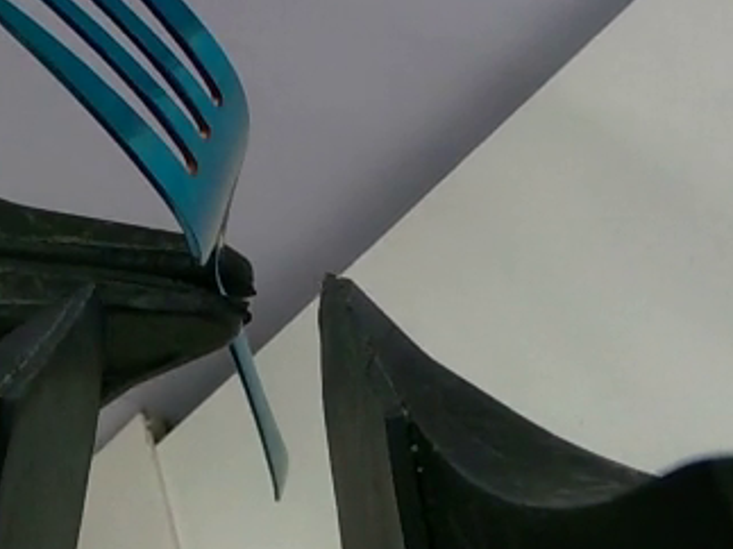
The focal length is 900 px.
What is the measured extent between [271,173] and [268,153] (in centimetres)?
1.6

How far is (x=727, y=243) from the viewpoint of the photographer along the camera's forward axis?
1.559 ft

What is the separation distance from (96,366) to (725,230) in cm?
41.6

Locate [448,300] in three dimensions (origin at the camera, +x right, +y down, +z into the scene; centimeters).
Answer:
(4.9, 1.5, 56.9)

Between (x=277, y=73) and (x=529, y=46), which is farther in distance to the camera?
(x=529, y=46)

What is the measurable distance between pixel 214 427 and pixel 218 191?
1.720 feet

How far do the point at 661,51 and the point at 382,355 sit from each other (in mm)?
508

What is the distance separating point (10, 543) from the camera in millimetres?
83

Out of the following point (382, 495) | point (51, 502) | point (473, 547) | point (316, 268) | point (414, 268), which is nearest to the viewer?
point (473, 547)

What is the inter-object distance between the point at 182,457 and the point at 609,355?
1.037 ft

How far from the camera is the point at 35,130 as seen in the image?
0.53m

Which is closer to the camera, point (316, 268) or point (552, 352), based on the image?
point (552, 352)

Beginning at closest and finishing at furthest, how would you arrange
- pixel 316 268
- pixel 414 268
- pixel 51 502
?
1. pixel 51 502
2. pixel 414 268
3. pixel 316 268

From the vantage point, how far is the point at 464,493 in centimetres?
6.7

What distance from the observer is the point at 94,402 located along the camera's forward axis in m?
0.13

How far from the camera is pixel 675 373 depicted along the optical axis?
460mm

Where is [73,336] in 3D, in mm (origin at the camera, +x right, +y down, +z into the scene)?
(-38, 8, 113)

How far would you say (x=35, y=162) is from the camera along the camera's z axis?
0.54 m

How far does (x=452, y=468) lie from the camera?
0.08m

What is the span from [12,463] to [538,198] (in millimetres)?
504

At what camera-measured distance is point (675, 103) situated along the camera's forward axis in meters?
0.54

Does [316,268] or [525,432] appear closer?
[525,432]

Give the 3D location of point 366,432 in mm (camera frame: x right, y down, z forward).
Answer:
(0, 15, 91)
